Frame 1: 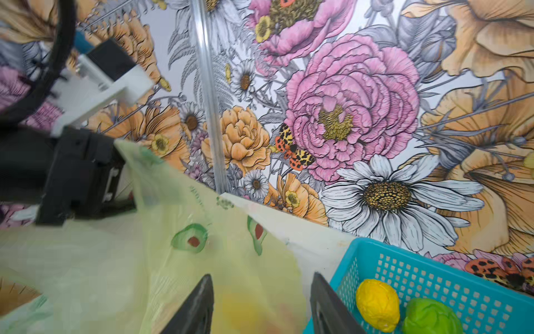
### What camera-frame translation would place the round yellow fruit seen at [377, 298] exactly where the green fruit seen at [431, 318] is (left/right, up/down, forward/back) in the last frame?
Right by 6.3 centimetres, down by 0.8 centimetres and back by 3.2 centimetres

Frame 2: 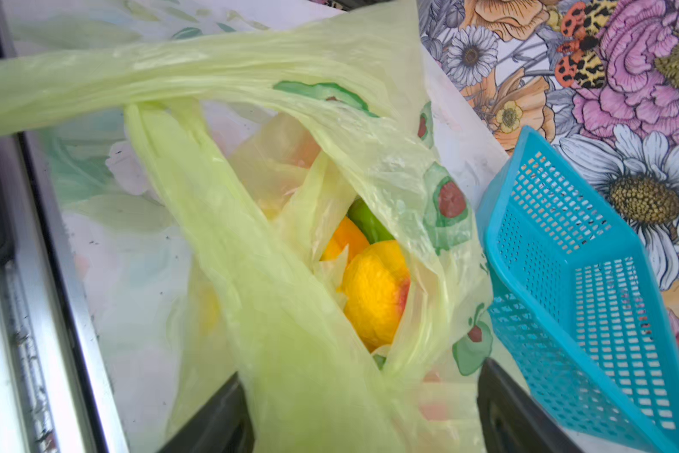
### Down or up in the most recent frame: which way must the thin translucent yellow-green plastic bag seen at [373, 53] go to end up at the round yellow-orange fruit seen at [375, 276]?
Down

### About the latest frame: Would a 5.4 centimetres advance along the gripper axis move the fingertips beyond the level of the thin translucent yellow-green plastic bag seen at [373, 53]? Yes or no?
No

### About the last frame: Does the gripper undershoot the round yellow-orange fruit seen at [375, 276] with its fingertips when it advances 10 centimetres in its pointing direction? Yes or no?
No

